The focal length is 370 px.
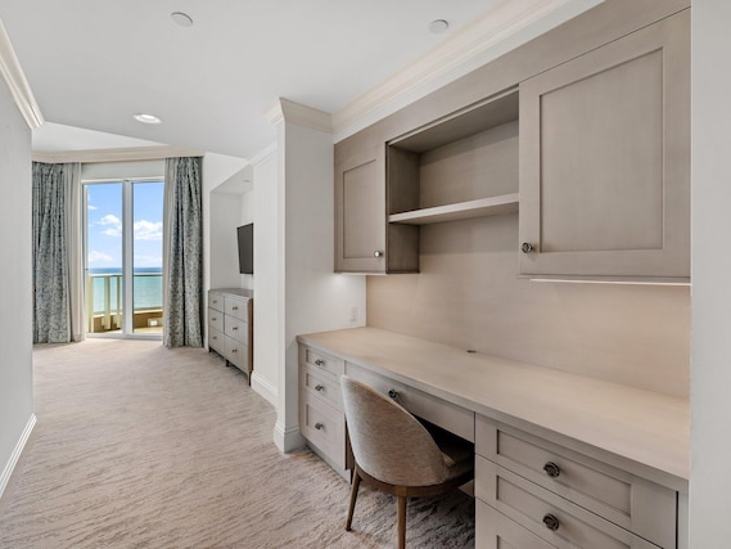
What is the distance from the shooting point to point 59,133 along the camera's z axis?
4969mm

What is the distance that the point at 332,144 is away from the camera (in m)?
2.65

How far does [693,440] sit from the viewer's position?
691 mm

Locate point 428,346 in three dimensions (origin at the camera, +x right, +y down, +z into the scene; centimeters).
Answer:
(37, 42, 217)

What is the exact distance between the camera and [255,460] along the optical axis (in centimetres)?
240

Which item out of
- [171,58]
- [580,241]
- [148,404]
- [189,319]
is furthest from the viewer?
[189,319]

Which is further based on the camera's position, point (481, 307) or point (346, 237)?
point (346, 237)

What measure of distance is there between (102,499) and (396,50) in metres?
2.86

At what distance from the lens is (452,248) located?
85.3 inches

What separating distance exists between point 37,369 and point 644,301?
5822 millimetres

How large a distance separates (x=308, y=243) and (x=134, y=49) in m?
1.39

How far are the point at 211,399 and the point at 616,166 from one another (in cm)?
357

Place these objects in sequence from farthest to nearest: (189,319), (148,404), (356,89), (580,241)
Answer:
(189,319) > (148,404) > (356,89) > (580,241)

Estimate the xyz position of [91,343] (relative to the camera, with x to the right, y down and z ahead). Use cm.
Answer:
(-423, 107, 565)

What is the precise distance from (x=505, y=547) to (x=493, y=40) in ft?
6.46

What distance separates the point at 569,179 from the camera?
1.33 metres

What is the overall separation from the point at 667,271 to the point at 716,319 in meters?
0.50

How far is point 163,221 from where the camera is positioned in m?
5.69

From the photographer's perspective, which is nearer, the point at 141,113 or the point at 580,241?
the point at 580,241

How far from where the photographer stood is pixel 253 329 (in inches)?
151

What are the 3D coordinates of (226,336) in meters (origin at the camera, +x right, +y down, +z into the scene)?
(-1.69, 0.75, 4.47)

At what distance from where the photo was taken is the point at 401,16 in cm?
161
